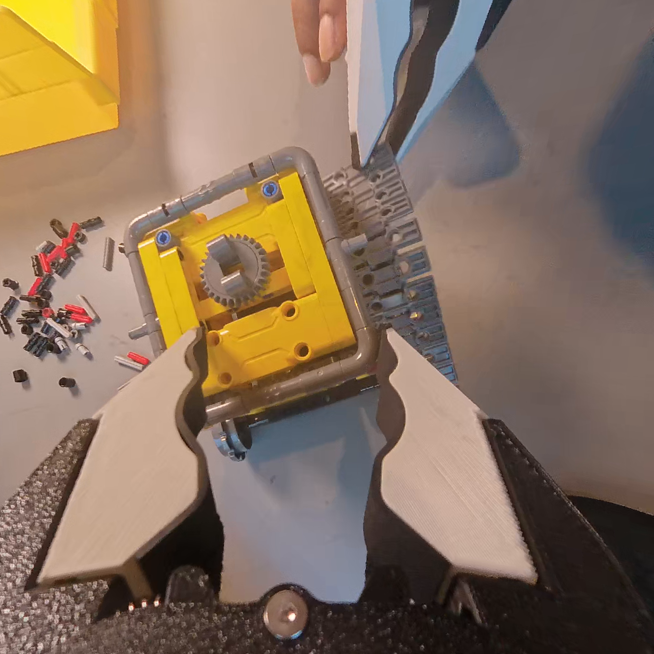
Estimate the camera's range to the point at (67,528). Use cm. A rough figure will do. Depth: 6 cm.
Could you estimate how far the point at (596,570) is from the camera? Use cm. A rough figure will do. About 6 cm from the camera.
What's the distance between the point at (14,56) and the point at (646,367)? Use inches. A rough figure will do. About 16 in, straight-line.
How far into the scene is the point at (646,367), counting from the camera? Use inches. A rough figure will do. About 9 in.
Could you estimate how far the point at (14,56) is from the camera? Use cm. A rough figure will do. The point at (14,56) sits about 23 cm away.
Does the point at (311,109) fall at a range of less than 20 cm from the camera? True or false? False
